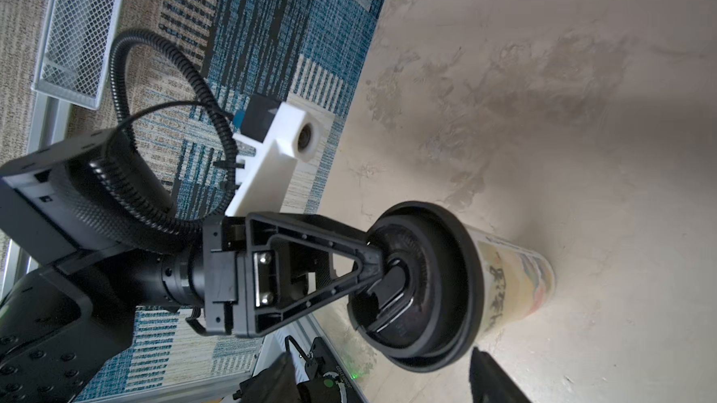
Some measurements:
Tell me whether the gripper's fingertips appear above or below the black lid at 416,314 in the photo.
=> Below.
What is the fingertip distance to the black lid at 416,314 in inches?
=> Approximately 1.9 inches.
